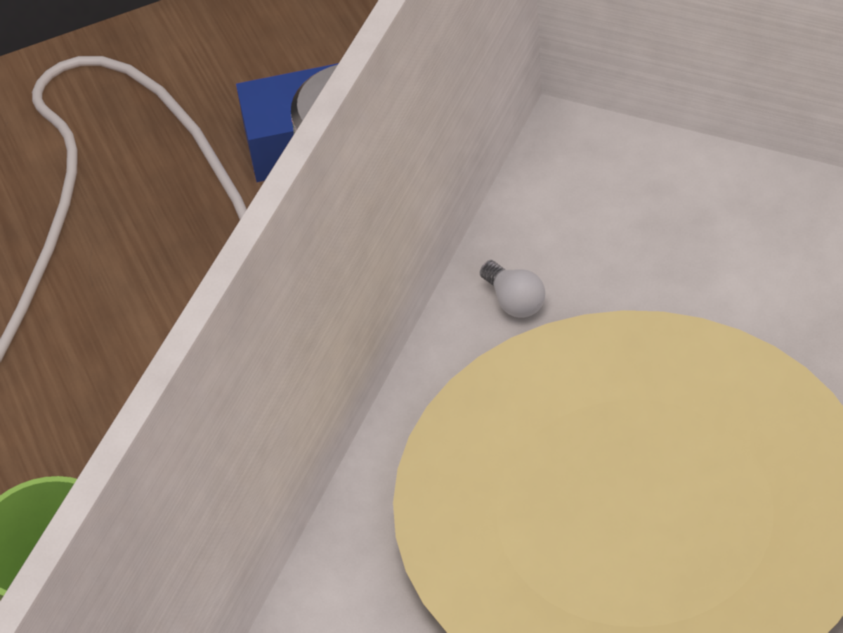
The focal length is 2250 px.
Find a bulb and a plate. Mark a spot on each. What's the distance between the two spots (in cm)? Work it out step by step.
Bulb: at (515, 289), depth ≈ 123.3 cm
Plate: at (626, 484), depth ≈ 116.8 cm
Gap in the image plane ≈ 11.6 cm
Depth gap = 123.3 - 116.8 = 6.5 cm
Total distance = sqrt(gap in the image plane^2 + depth gap^2) = sqrt(11.6^2 + 6.5^2) = 13.3 cm
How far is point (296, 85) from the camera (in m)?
1.337
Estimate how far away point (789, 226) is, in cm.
128.0
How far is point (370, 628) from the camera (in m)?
1.128
